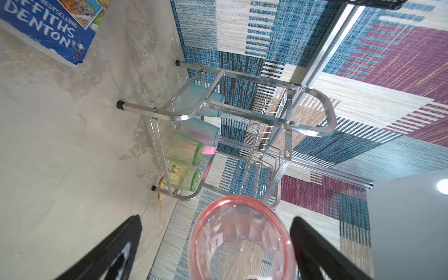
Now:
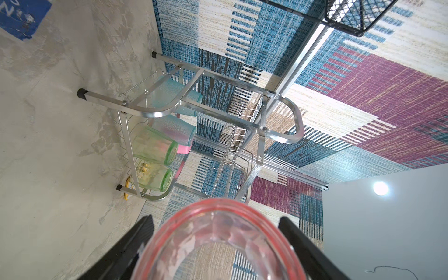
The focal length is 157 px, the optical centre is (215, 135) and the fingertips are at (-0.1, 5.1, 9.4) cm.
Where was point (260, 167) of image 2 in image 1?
[288, 163]
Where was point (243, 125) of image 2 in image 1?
[268, 121]
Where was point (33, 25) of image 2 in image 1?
[83, 52]
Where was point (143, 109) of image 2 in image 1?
[171, 114]
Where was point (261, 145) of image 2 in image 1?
[288, 139]
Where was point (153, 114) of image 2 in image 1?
[180, 118]
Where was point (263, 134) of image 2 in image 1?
[290, 129]
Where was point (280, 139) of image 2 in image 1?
[309, 133]
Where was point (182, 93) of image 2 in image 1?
[205, 96]
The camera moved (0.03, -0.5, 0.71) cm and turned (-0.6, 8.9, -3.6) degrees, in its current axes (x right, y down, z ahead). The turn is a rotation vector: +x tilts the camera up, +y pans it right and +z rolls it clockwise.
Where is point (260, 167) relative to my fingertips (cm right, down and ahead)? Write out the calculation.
Match in image 1: (288, 163)
Lens distortion: small
With the camera's turn undone = (288, 163) rotated by (0.6, -8.9, 3.6) degrees = (258, 163)
Shift in y = 163 - 167 = -4 px, too small to triangulate
Estimated depth ~ 26.5 cm
Right of the camera ~ 7.6 cm
Down from the camera ~ 5.1 cm
From the fingertips = (right, down, depth) - fingertips = (7.6, 5.1, 26.5) - (-0.1, 5.1, 9.4) = (7.7, 0.0, 17.1) cm
Would closing now pinch that exact spot? no
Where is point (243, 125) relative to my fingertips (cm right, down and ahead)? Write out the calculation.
Match in image 1: (268, 121)
Lens distortion: small
With the camera's turn undone = (268, 121) rotated by (0.6, -8.9, 3.6) degrees = (243, 122)
Shift in y = 122 - 125 = -3 px, too small to triangulate
Estimated depth ~ 30.4 cm
Right of the camera ~ 5.6 cm
Down from the camera ~ -1.8 cm
From the fingertips = (right, down, depth) - fingertips = (5.6, -1.8, 30.4) - (-0.1, 5.1, 9.4) = (5.7, -6.9, 21.0) cm
Would closing now pinch that exact spot? no
